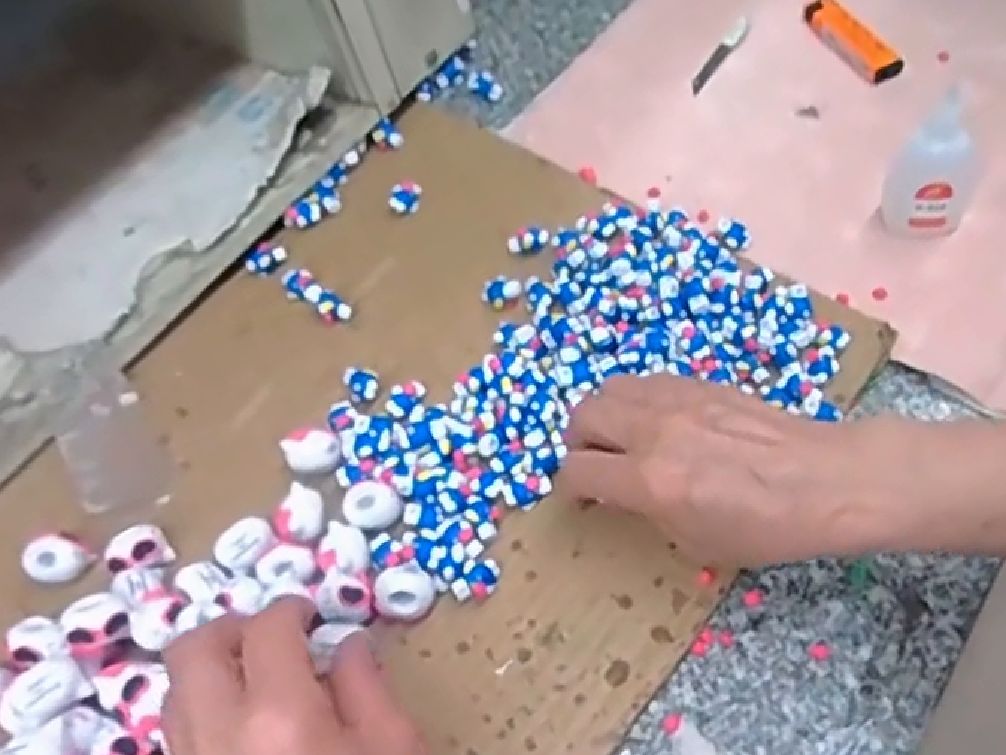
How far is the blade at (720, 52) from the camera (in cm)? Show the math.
Edges: (748, 20), (690, 88)
True size ≈ 5.9 cm
Size in pixels = √((748 − 690)² + (88 − 20)²) = 89 px
Focal length ≈ 920 px
Distance = focal length × true size / size in pixels = 920 × 5.9 / 89 = 61.0 cm
